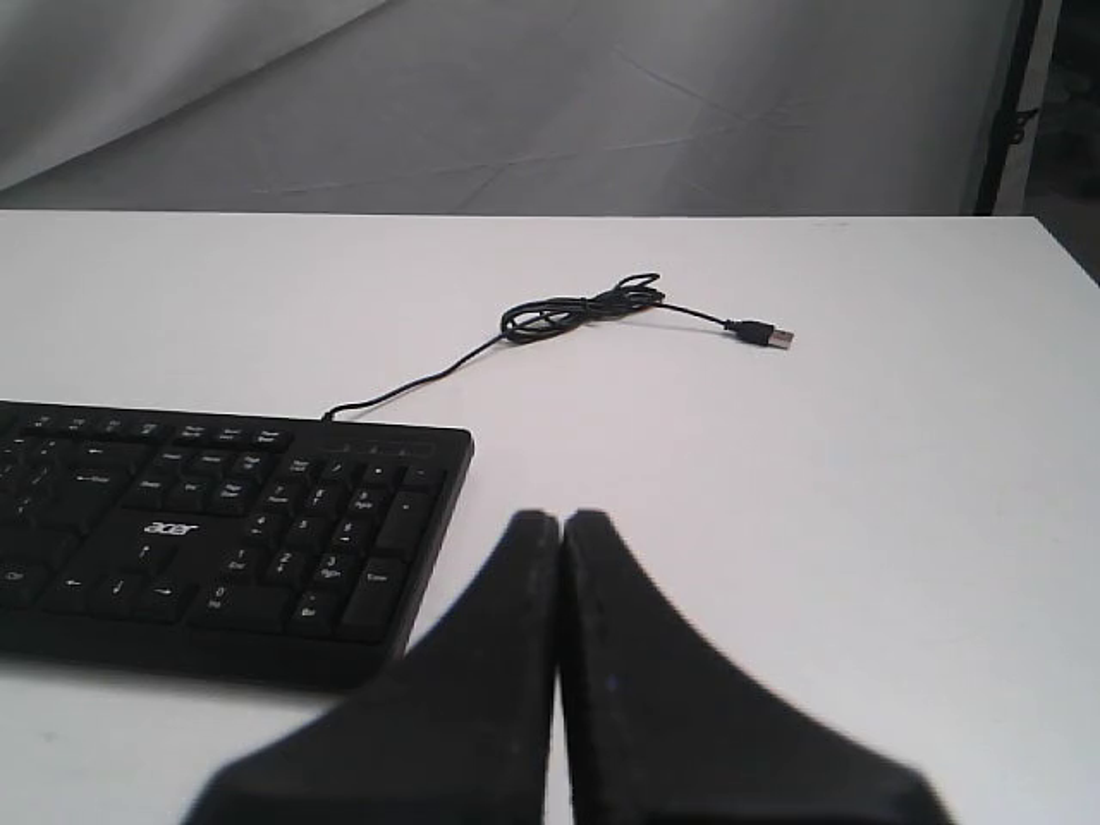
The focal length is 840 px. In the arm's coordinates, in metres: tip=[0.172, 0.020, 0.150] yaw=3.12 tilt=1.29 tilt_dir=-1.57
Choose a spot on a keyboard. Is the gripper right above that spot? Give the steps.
Keyboard: at (226, 535)
Spot straight below the gripper: below the picture
Offset right in the picture ≈ -0.142 m
Offset up in the picture ≈ 0.172 m
Picture right, in the arm's axes = (cos(yaw), sin(yaw)) = (cos(3.12), sin(3.12)) = (-1.000, 0.022)
Picture up, in the arm's axes = (-sin(yaw), cos(yaw)) = (-0.022, -1.000)
Move = offset right × picture right + offset up × picture up = -0.142 × (-1.000, 0.022) + 0.172 × (-0.022, -1.000) = (0.138, -0.175) m
New position = tip + move = (0.172, 0.020) + (0.138, -0.175) = (0.310, -0.155) m
Distance to move = √(0.138² + (-0.175)²) = 0.223 m
Lined up (within 0.02 m)? 0.223 ≥ 0.02, so no
